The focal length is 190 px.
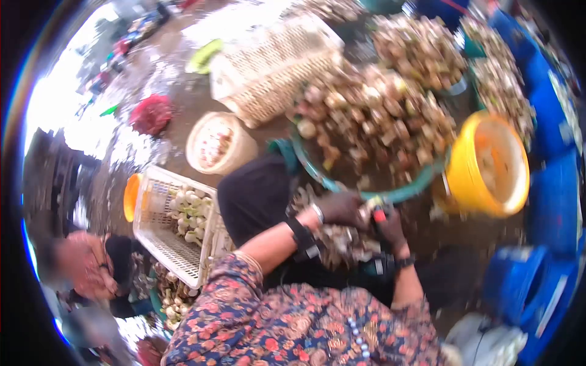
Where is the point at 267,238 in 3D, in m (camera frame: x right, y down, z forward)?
(-0.075, 0.095, 0.324)

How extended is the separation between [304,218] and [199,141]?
0.638 meters

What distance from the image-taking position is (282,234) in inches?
13.29

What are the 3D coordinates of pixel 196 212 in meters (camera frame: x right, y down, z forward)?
(-0.568, 0.137, 0.822)

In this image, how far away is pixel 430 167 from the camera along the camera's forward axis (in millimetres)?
550

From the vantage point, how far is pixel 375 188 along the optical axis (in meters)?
0.610

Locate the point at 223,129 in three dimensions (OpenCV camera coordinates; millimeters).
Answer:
(-405, -267, 807)

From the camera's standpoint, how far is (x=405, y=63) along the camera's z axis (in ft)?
1.844

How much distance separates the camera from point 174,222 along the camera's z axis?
2.934 ft

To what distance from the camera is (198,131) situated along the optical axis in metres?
0.672

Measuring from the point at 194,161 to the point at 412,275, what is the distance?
813mm

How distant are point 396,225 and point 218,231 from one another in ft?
1.788

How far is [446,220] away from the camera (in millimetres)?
614

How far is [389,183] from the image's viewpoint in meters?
0.589

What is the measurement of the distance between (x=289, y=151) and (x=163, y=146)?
4.028 ft

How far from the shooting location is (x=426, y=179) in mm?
556

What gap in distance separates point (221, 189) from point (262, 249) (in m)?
0.191

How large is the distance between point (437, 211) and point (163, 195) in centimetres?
129.7
